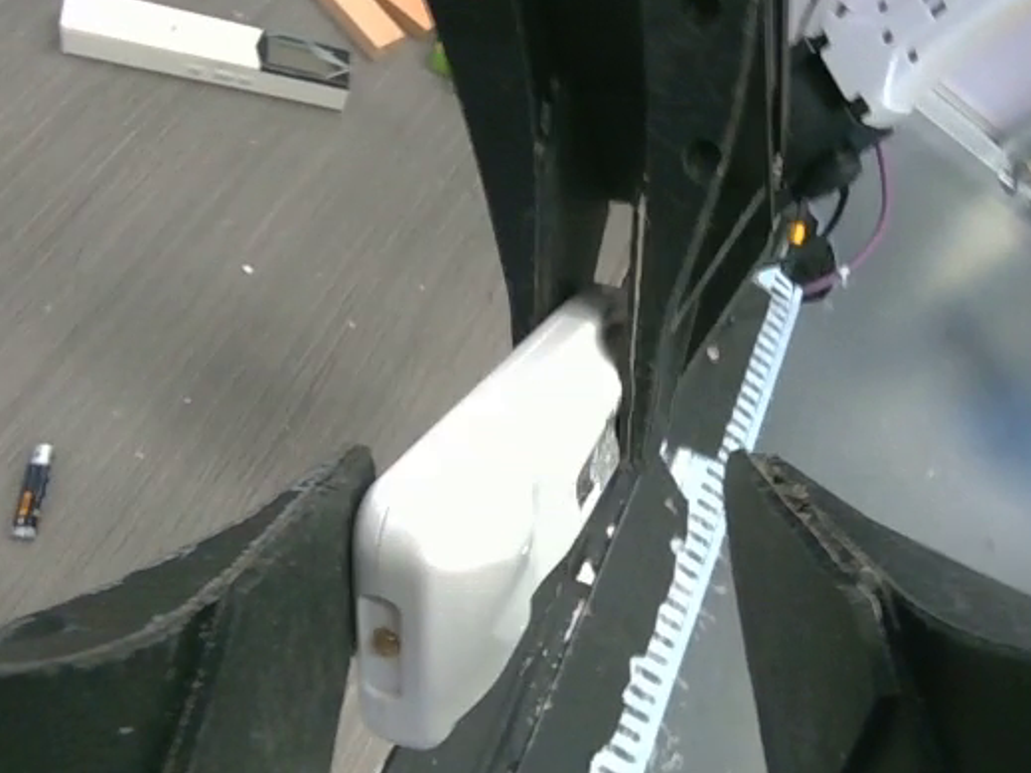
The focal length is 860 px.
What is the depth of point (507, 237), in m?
0.207
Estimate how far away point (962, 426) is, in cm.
67.1
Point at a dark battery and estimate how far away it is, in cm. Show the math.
Pixel: (32, 491)
Edge pixels: (22, 539), (43, 444)
Apparent size = sqrt((43 - 22)^2 + (539 - 444)^2) = 97 px
True size ≈ 4.2 cm
Depth = focal length * true size / apparent size = 860 * 4.2 / 97 = 37.2 cm
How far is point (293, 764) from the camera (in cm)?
9.8
